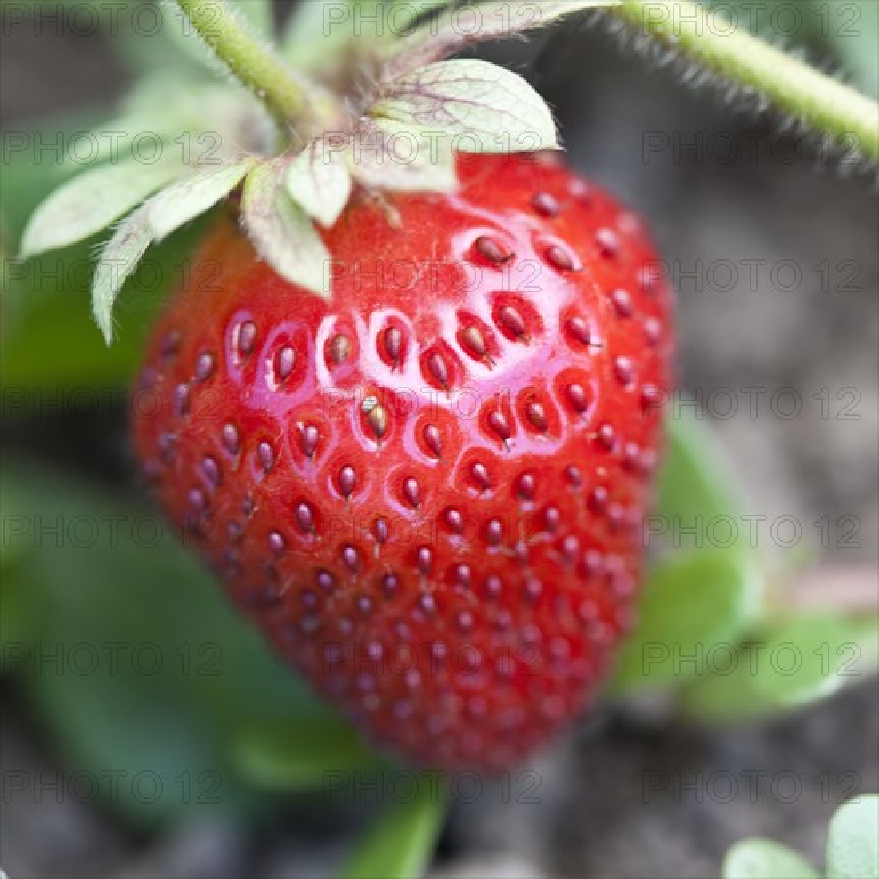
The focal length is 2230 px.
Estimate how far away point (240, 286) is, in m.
0.131
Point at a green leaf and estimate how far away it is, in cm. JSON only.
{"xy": [470, 106], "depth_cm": 12.4}
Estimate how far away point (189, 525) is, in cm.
13.8
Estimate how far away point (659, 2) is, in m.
0.130
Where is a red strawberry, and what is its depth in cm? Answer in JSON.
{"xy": [427, 449], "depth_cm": 12.7}
